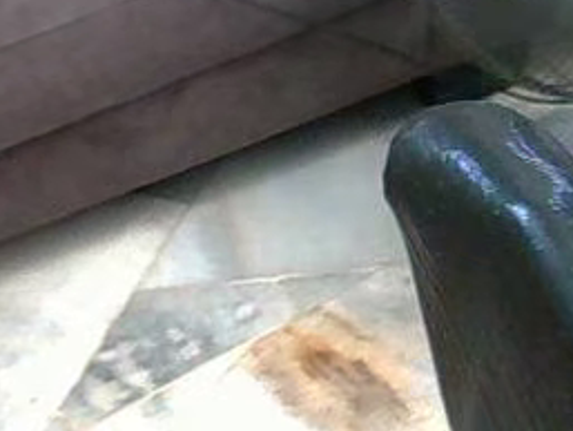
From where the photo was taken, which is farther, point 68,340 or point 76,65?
point 68,340

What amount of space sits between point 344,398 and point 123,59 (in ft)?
1.192

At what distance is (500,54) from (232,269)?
0.368 meters

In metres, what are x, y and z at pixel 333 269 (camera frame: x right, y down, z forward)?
(0.044, 0.053, 0.955)

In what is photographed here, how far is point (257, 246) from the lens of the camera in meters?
0.983

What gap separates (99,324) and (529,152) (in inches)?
34.46

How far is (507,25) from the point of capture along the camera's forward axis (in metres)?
0.710

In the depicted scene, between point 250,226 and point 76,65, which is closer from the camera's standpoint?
point 76,65

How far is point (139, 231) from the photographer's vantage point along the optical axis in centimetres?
101.8

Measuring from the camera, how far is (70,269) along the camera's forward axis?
3.240ft

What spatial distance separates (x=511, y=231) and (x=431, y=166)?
0.72 inches

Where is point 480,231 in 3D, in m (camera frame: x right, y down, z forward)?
(0.017, 0.001, 0.084)

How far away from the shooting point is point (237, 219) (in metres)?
1.017

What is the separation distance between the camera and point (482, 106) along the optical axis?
0.099 meters

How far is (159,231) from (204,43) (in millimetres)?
255

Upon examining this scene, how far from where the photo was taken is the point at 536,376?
2.96 inches

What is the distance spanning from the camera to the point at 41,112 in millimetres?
814

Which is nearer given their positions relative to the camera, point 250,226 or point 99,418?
point 99,418

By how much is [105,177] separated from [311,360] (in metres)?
0.271

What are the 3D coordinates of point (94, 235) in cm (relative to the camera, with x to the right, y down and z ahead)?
(-21.9, 2.4, 102.2)

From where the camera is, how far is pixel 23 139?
82.9 cm
